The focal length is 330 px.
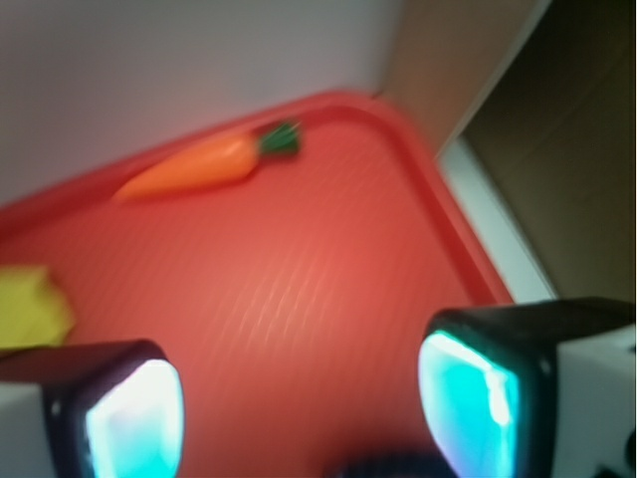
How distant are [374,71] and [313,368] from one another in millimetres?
191

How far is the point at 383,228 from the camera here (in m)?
0.20

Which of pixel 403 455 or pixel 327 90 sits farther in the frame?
pixel 327 90

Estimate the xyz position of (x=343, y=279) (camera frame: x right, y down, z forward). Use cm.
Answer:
(2.4, 2.0, 18.7)

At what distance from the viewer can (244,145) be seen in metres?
0.19

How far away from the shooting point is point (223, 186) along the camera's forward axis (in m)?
0.20

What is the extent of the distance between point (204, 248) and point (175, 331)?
1.90 inches

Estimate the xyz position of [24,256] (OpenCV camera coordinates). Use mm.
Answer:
(-168, 8, 186)

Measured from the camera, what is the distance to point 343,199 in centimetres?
20.4

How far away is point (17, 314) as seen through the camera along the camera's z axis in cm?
17.0

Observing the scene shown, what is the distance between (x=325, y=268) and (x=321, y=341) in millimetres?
40

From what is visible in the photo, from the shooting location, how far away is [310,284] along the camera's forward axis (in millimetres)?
186

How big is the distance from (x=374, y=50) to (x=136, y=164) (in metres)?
0.17

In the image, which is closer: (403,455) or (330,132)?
(403,455)

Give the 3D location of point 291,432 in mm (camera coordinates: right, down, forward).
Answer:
(-6, 94, 160)

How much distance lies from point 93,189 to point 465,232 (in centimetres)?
22.4

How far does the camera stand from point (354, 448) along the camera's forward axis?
0.522 feet

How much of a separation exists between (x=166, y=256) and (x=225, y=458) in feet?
0.36

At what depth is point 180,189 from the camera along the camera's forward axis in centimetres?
19.9

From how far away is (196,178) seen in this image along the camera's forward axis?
0.20 metres
